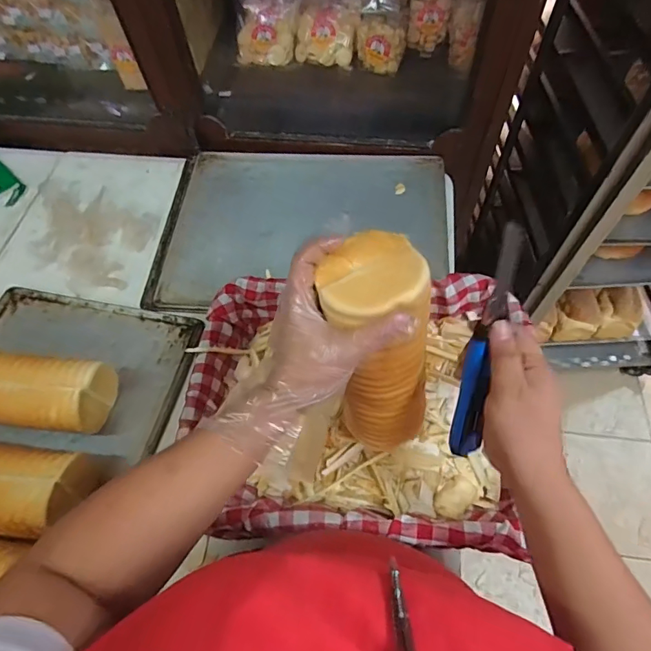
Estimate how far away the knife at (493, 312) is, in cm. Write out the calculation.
Edges: (511, 221), (460, 456)
Real size across the view ~ 19.5 cm
Size in pixels = sqrt((511 - 460)**2 + (456 - 221)**2) = 240 px
Focal length ~ 450 px
Depth = focal length * real size / size in pixels = 450 * 19.5 / 240 = 36.6 cm
